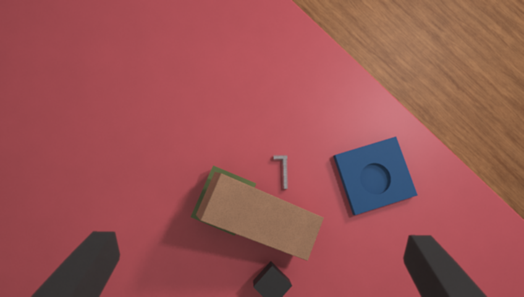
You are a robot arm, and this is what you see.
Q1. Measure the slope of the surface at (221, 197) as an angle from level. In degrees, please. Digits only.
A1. 19

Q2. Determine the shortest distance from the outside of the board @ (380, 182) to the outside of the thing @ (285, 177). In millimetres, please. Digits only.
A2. 54

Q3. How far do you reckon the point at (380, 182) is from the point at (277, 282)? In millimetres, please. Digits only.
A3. 161

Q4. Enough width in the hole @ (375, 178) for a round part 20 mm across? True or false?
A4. true

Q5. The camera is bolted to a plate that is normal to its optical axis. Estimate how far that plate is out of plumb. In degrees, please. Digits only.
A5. 81

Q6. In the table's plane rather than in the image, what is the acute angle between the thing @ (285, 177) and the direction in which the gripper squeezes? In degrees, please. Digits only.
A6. 88

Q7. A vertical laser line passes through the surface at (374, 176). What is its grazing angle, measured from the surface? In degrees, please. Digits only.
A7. 90

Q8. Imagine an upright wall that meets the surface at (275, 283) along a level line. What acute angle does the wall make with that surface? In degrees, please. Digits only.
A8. 90

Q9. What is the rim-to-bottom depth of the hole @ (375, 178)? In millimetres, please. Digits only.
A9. 5

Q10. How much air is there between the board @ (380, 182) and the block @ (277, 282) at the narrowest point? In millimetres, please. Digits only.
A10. 101

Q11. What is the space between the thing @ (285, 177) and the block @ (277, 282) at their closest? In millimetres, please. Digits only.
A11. 80

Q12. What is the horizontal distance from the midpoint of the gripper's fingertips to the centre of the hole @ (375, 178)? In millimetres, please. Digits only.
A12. 141

